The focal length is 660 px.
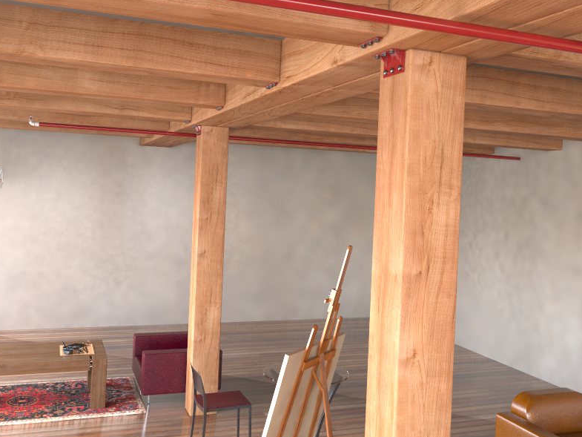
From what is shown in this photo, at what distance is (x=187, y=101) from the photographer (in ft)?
17.8

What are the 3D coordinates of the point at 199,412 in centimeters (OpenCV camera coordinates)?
(-96, 206, 713)

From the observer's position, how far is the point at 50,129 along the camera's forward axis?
9.22 m

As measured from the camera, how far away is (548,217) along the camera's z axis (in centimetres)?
882

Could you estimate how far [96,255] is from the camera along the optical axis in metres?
11.2

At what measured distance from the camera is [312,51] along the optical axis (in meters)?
3.63

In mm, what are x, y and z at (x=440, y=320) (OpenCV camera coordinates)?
(668, 458, 2935)

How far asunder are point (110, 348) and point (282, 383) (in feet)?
22.6

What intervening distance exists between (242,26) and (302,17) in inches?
10.8

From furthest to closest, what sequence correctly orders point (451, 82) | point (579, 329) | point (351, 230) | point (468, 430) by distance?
point (351, 230)
point (579, 329)
point (468, 430)
point (451, 82)

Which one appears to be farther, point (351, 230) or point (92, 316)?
point (351, 230)

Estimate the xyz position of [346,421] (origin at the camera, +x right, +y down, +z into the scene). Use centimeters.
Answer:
(60, 216, 706)

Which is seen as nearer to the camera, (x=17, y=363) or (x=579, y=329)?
(x=17, y=363)

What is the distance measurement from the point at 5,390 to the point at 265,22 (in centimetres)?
655

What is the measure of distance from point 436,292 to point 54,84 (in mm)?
3549

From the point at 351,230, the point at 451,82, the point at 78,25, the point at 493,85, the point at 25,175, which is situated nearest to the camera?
the point at 451,82

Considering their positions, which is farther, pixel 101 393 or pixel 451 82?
pixel 101 393

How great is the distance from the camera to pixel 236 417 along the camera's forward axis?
711cm

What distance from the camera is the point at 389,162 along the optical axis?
2.98 m

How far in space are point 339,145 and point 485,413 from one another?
3.65 meters

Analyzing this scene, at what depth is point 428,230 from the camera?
9.49 ft

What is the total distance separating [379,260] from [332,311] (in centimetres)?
84

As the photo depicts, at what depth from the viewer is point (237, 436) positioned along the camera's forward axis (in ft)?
18.7
